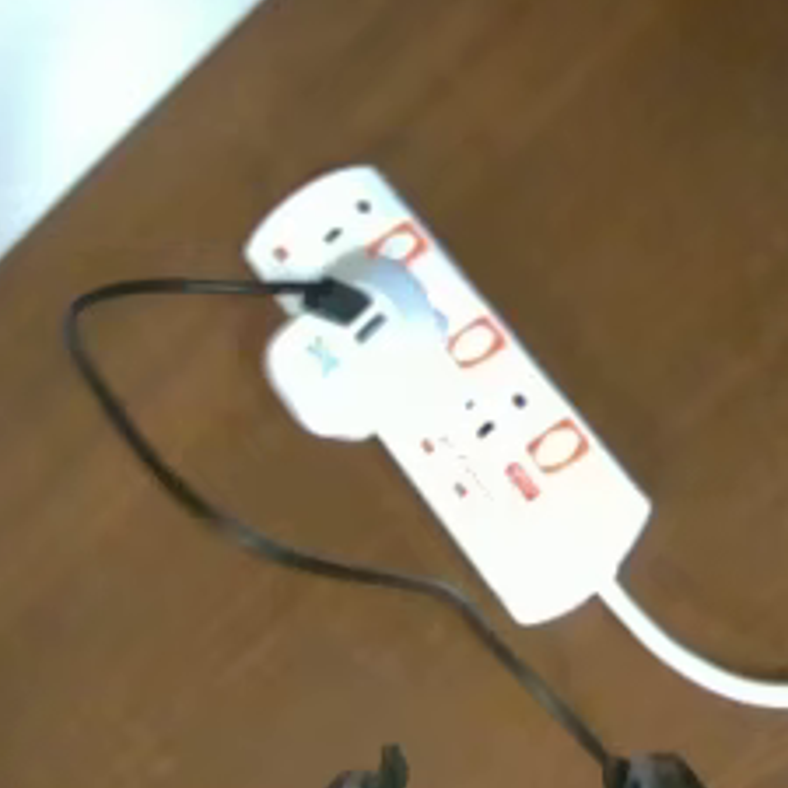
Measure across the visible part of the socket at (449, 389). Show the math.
Real span ~ 6.6 cm
Endpoints: (382, 441), (516, 339)
Span in pixels = sqrt((516 - 382)**2 + (441 - 339)**2) = 168 px
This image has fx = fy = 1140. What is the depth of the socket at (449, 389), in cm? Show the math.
Depth = focal length * real span / span in pixels = 1140 * 6.6 / 168 = 44.8 cm
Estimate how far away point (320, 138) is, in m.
0.514
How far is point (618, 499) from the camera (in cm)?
42.4
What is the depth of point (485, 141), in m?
0.489
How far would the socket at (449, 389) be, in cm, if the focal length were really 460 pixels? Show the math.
Depth = focal length * real span / span in pixels = 460 * 6.6 / 168 = 18.1 cm
